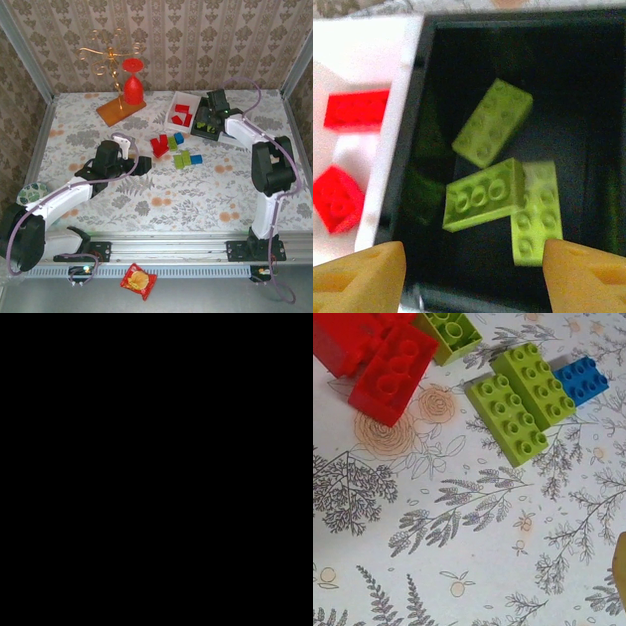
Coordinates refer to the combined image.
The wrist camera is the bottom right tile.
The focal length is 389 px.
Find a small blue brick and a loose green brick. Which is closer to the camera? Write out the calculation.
Small blue brick: at (582, 379), depth ≈ 30.2 cm
Loose green brick: at (445, 319), depth ≈ 26.9 cm
Comparison: 26.9 < 30.2
Closer to the camera: loose green brick
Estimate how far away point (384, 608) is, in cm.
20.0
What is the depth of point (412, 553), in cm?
21.7
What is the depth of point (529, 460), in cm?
27.4
